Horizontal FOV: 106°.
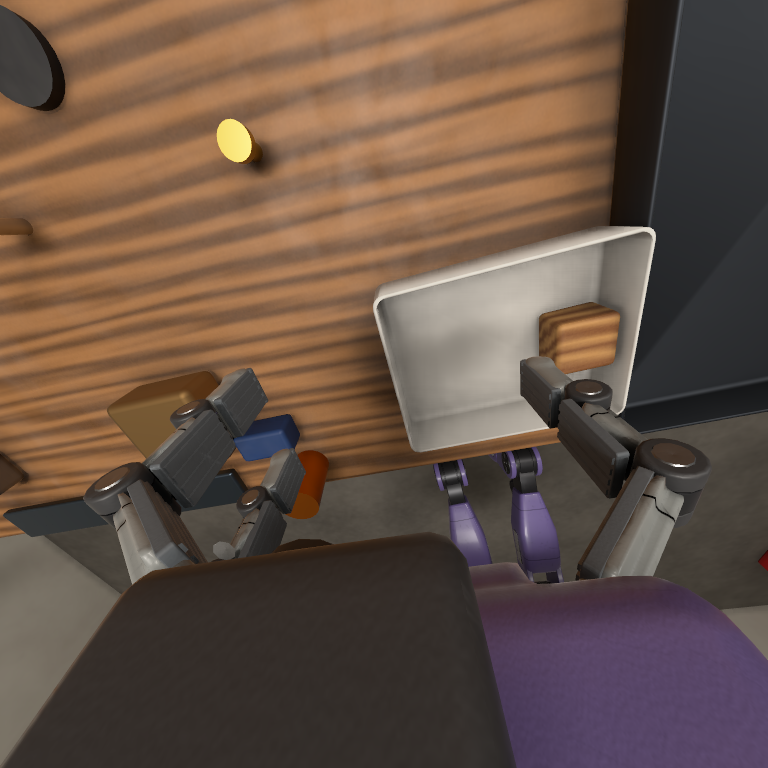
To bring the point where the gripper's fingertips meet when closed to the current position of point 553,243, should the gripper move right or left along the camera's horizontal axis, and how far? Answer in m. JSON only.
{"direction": "right", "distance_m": 0.124}

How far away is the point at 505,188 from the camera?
9.00 inches

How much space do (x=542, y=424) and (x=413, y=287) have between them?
0.184m

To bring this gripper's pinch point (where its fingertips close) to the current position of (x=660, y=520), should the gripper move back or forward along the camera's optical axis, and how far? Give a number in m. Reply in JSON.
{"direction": "back", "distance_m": 0.083}

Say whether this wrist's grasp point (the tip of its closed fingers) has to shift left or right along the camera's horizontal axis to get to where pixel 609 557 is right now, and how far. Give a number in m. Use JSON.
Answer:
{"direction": "right", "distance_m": 0.043}

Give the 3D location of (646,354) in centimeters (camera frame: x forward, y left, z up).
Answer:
(29.2, -26.5, 3.0)

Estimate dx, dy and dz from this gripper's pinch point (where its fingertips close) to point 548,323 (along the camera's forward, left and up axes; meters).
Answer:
(0.102, -0.140, 0.063)

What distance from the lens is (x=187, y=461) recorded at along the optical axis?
0.096 metres

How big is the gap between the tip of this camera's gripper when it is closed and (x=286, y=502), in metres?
0.077

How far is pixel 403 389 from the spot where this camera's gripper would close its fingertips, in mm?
159

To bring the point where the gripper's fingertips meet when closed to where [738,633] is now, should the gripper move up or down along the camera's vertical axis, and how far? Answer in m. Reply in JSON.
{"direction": "down", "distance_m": 0.016}

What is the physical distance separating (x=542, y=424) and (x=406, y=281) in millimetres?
187

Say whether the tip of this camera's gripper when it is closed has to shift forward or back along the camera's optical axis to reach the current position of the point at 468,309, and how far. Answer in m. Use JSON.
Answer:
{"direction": "forward", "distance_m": 0.119}

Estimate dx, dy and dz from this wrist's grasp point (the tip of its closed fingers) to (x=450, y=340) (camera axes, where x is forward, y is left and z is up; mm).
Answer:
(134, -60, 53)

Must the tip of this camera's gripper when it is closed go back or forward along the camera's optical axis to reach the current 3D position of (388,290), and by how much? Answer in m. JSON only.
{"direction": "forward", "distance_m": 0.072}

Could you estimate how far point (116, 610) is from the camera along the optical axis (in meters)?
0.024

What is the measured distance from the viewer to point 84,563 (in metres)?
1.942

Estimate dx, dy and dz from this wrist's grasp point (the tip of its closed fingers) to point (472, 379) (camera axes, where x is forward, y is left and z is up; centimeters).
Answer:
(15.5, -8.9, 1.4)

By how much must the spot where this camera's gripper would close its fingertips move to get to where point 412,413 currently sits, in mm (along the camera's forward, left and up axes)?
(177, -27, -24)

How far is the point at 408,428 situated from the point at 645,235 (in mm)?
228
